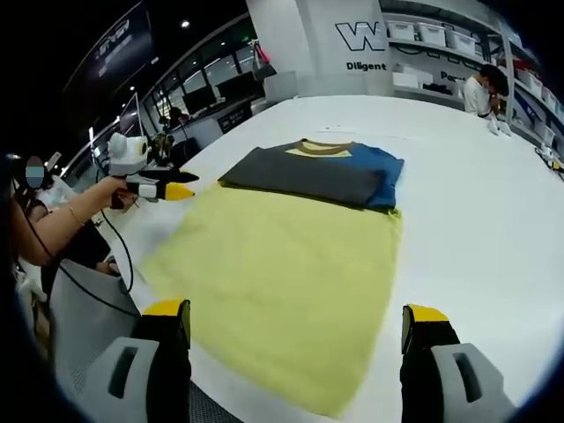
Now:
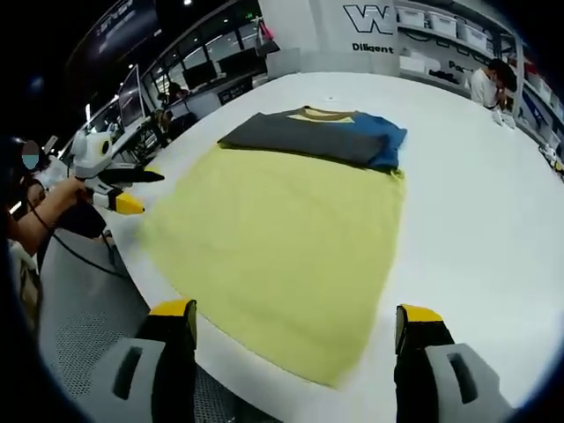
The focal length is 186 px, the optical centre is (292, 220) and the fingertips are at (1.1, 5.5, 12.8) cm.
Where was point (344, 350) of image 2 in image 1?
[344, 382]
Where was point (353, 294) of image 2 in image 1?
[352, 332]
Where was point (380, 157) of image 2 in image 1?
[377, 196]
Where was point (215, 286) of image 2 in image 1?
[220, 328]
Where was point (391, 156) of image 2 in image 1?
[388, 194]
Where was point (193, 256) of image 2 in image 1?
[199, 299]
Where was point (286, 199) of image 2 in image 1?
[286, 246]
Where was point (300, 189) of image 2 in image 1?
[300, 234]
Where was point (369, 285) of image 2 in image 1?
[367, 323]
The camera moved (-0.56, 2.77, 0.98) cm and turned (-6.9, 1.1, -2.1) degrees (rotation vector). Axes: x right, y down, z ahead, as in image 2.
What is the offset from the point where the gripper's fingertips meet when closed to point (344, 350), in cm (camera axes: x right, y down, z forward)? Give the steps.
In image 1: (344, 382)
Lens distortion: too large to triangulate
Depth by eye ~ 11.1 cm
Right of the camera ~ 3.9 cm
Down from the camera ~ 9.8 cm
Offset = (right, down, depth) - fingertips = (3.9, 9.8, 11.1) - (1.1, 5.5, 12.8) = (2.8, 4.3, -1.7) cm
Is that point where the fingertips would close? no
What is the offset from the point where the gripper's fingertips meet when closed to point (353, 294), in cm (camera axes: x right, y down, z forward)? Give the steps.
In image 1: (352, 332)
Lens distortion: too large to triangulate
Depth by eye ~ 13.7 cm
Right of the camera ~ 5.0 cm
Down from the camera ~ 6.0 cm
Offset = (right, down, depth) - fingertips = (5.0, 6.0, 13.7) - (1.1, 5.5, 12.8) = (3.9, 0.5, 0.9) cm
Is that point where the fingertips would close? maybe
